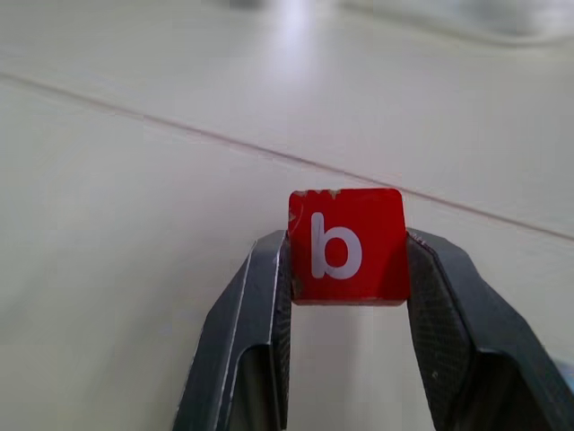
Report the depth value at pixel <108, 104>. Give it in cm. 19.0 centimetres.
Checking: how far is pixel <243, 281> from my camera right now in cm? 7.2 centimetres.
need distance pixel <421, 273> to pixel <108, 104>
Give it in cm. 18.2 centimetres.
